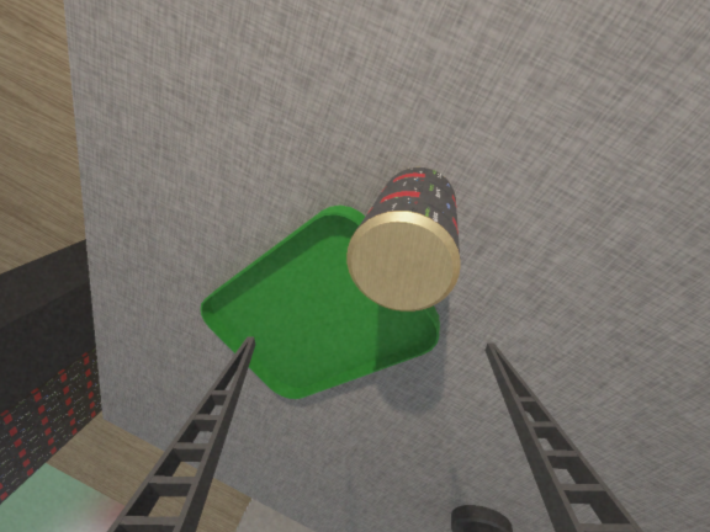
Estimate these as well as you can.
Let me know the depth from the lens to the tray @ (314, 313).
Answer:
375 millimeters
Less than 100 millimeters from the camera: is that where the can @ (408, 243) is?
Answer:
No
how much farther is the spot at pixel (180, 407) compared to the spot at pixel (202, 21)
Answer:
326 millimeters
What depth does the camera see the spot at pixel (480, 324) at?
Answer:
326 millimeters
